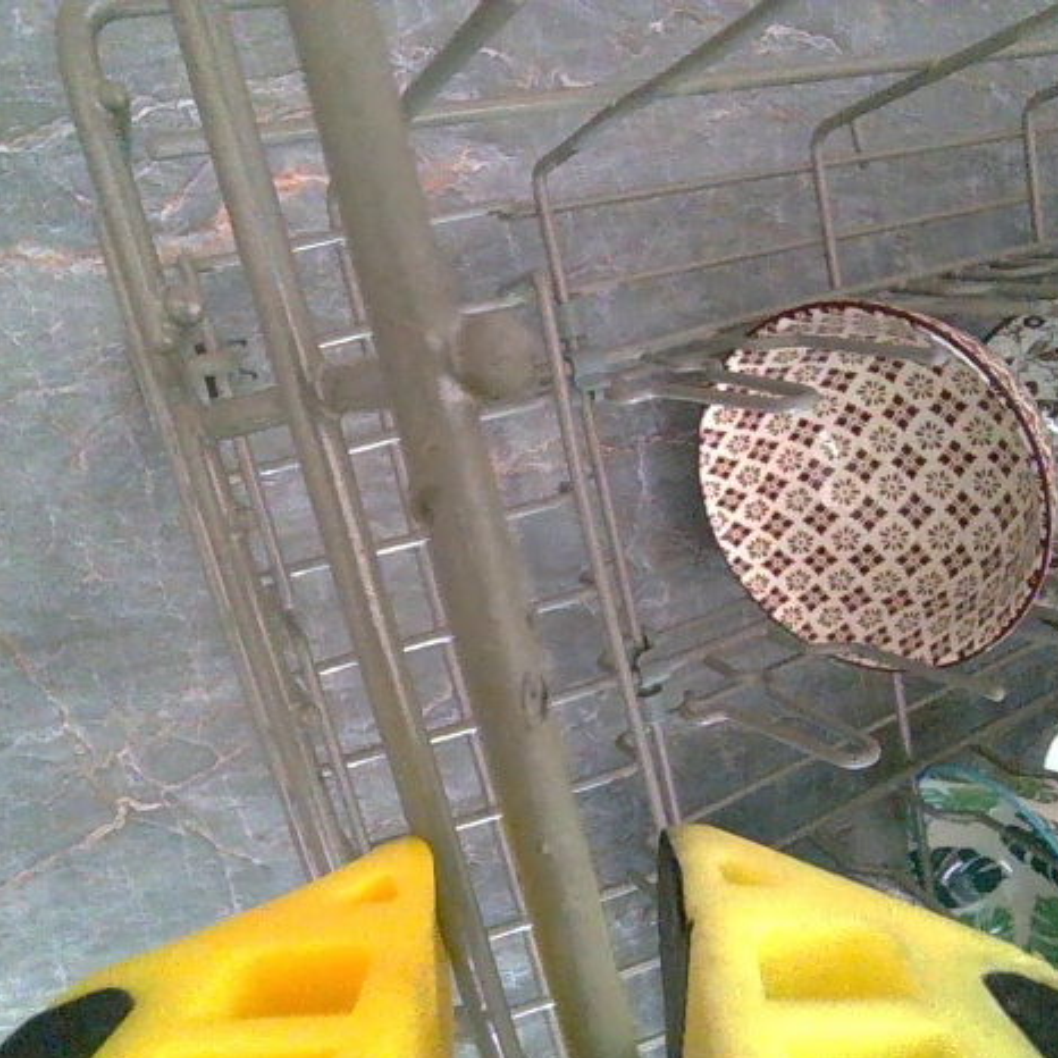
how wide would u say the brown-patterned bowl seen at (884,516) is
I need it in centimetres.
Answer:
11.2 cm
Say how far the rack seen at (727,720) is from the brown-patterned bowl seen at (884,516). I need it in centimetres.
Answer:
11.5 cm
